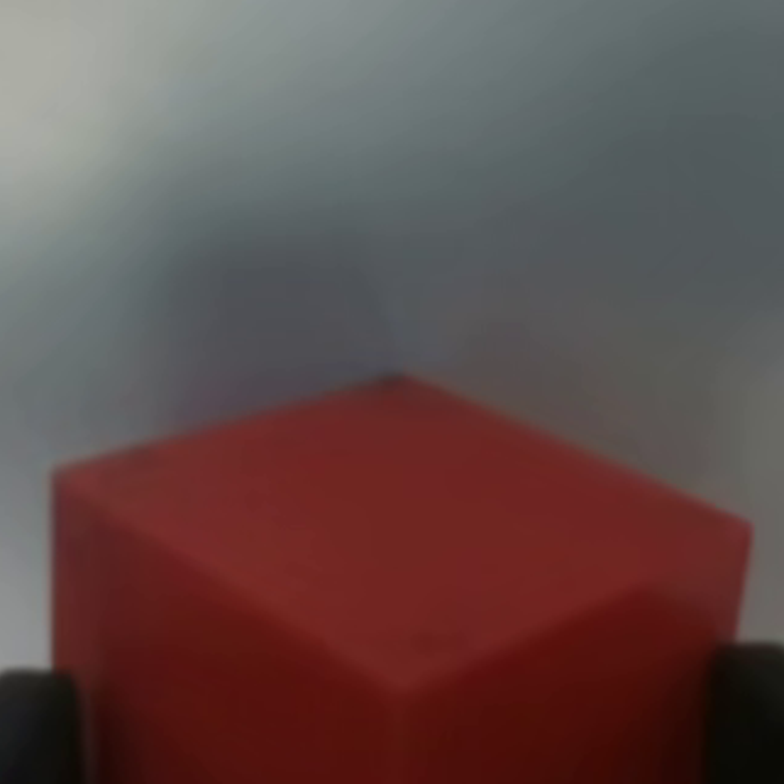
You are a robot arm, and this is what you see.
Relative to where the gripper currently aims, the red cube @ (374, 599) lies 0.1 cm to the right and 1.6 cm up.
